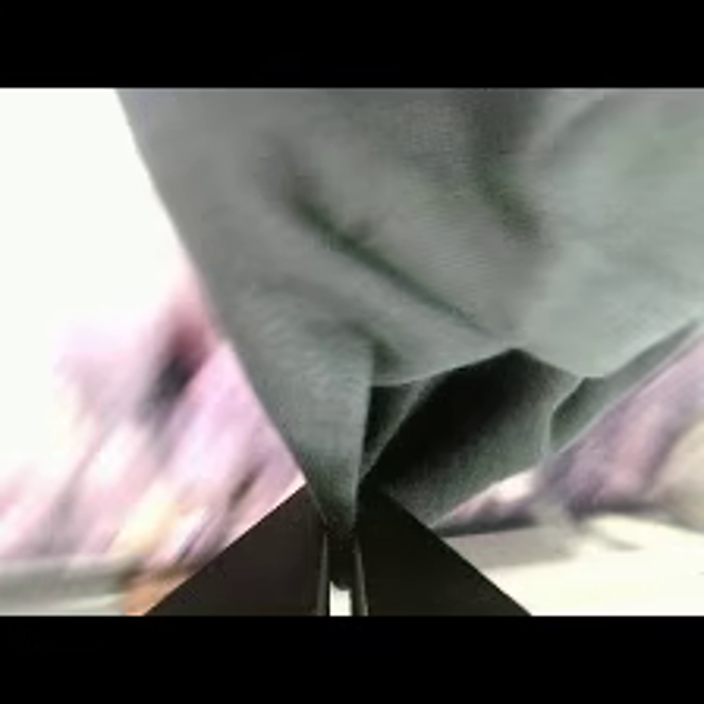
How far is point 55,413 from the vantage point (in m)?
0.151

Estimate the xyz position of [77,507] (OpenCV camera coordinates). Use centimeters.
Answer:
(-5.6, 3.2, 16.7)

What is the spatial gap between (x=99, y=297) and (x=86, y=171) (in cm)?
2.4

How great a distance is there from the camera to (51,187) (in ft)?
0.419

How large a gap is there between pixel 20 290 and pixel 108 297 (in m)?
0.015

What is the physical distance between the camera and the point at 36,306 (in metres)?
0.137

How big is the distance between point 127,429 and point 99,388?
12 mm

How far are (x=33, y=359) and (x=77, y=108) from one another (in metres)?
0.048

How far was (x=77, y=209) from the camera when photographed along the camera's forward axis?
13.1 cm

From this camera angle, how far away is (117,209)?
13.4 cm

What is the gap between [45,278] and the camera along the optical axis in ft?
0.443

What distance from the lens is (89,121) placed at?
12.4cm

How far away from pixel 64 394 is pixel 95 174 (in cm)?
4.5

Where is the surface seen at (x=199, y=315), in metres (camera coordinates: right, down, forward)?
(-0.026, -0.010, 0.151)

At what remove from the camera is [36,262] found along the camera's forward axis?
13.3 centimetres

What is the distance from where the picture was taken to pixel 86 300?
0.140 meters

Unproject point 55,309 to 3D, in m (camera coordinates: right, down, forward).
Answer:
(-0.050, -0.010, 0.139)
